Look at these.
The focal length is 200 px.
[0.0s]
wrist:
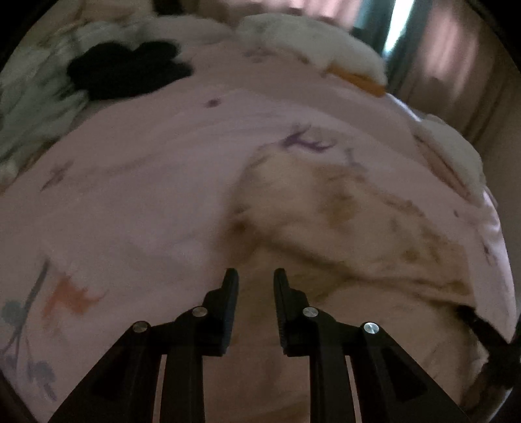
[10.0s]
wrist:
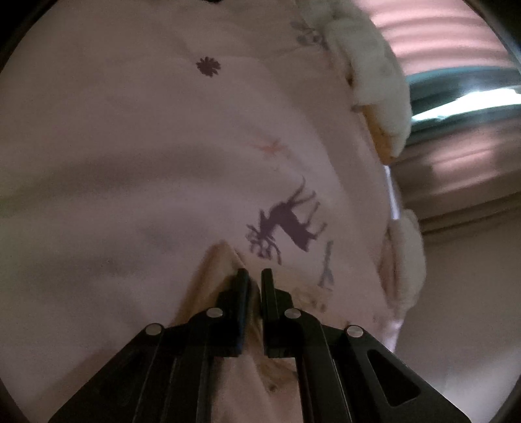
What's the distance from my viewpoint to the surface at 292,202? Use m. Somewhere near 0.204 m.
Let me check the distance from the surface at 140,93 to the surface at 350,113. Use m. Estimated: 0.412 m.
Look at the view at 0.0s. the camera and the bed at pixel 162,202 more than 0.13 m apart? yes
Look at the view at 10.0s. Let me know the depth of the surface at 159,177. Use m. Its depth is about 0.099 m.
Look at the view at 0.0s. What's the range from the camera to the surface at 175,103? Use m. The camera is 0.295 m from the surface at 175,103.
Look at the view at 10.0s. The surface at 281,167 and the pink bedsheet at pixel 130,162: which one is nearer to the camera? The pink bedsheet at pixel 130,162, by the look of it.
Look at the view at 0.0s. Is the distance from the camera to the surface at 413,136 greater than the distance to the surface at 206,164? yes
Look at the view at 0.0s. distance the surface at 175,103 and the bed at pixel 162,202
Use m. About 0.246 m.
